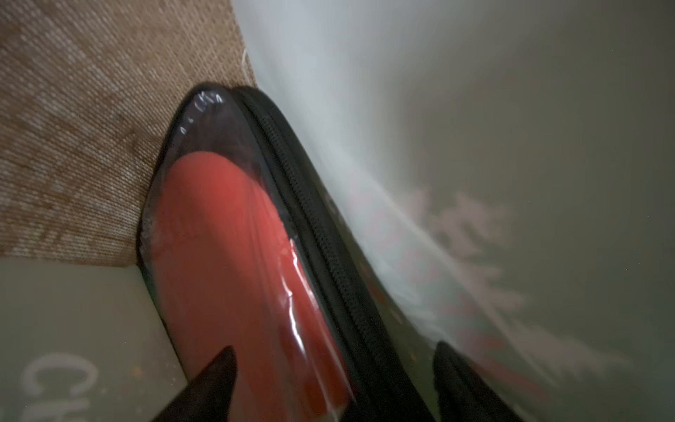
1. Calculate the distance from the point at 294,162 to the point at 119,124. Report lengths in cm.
9.7 cm
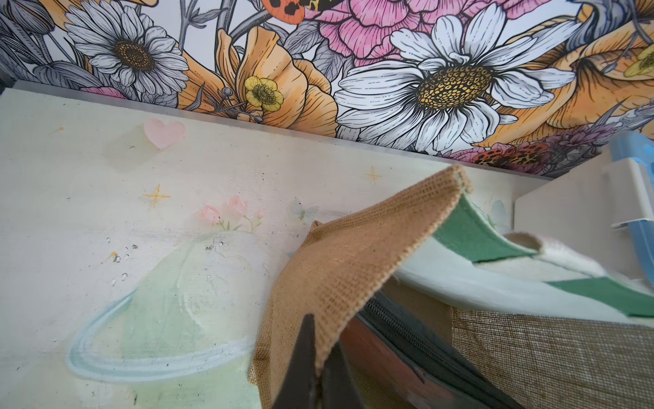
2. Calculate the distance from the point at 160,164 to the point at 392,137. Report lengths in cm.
38.4 cm
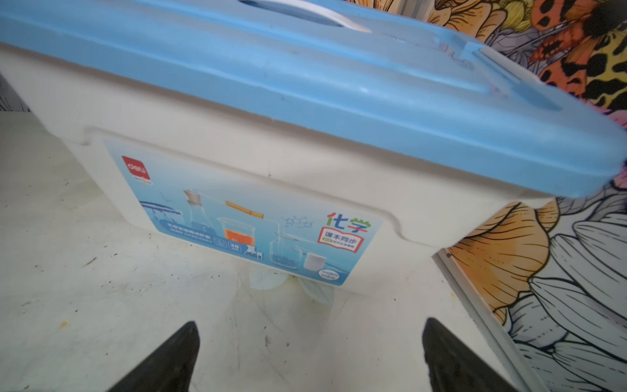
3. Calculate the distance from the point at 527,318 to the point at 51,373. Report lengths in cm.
44.5 cm
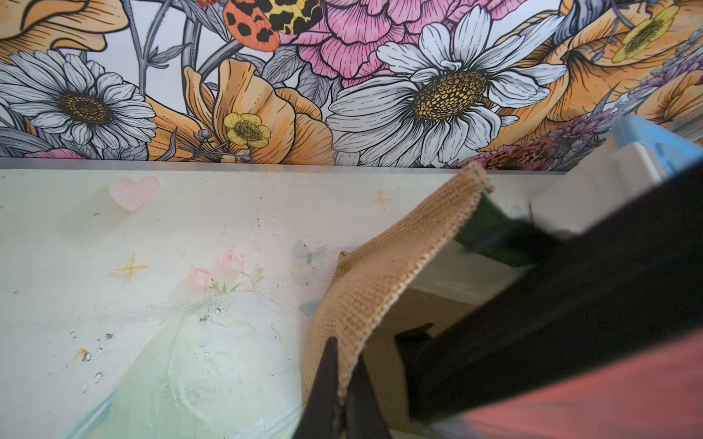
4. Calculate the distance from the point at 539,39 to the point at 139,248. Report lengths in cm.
52.7 cm
